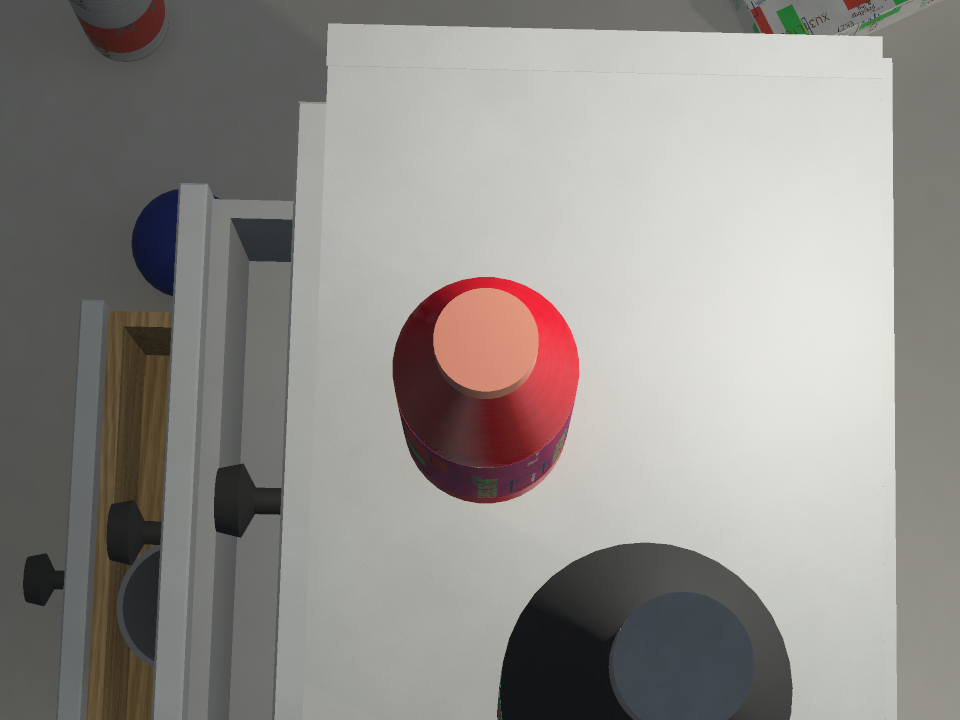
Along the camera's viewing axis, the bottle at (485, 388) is 26.0 in out.
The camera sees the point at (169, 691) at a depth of 36.6 in.
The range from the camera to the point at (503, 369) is 26.1 in.
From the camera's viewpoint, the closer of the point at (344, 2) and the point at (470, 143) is the point at (470, 143).
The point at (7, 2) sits 58.3 in from the camera.
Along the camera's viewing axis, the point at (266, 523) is 41.0 in out.
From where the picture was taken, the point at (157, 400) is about 51.0 in away.
